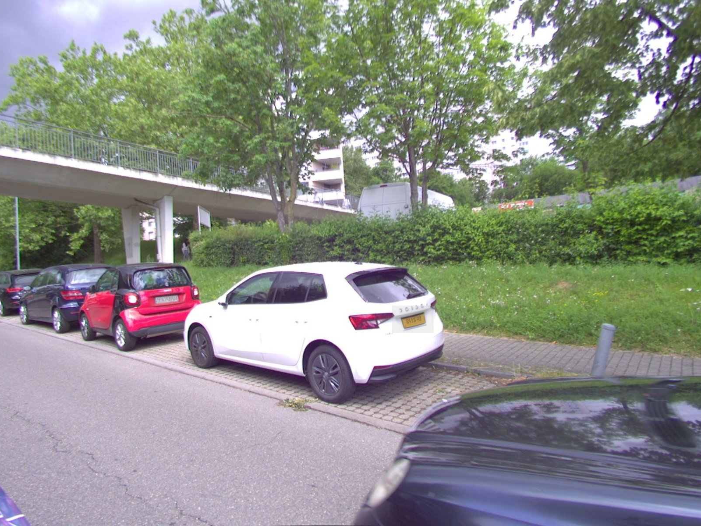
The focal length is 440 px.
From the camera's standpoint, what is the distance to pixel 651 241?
30.2 ft

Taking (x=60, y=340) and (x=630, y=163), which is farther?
(x=60, y=340)

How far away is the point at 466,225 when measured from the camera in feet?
36.9

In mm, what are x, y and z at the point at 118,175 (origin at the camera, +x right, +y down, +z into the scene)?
(-10258, -3744, 18790)

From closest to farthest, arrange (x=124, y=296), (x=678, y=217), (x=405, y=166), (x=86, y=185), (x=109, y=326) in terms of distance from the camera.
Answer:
(x=124, y=296) < (x=109, y=326) < (x=678, y=217) < (x=405, y=166) < (x=86, y=185)

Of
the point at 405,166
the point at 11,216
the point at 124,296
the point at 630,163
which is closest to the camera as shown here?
the point at 630,163

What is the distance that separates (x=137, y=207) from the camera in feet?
77.3

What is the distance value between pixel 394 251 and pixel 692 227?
650 cm

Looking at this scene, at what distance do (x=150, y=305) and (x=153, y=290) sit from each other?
0.27 m

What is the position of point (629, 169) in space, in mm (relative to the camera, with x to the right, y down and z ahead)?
(3055, -994, 4977)

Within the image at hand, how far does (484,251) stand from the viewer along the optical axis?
36.4 ft

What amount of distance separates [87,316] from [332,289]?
674 centimetres

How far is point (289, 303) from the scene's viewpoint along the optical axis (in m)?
5.20

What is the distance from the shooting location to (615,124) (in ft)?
13.2

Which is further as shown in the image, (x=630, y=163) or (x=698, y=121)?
(x=630, y=163)

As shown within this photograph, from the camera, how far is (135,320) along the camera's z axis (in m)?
7.56

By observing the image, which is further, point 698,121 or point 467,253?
point 467,253

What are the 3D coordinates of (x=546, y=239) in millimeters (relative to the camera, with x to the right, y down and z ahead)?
(4504, -527, 10323)

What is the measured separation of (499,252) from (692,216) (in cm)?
367

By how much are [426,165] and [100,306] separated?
8867mm

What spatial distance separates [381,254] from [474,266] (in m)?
2.89

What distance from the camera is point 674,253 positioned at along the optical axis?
9.10 m

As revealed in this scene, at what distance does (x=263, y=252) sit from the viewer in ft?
49.5
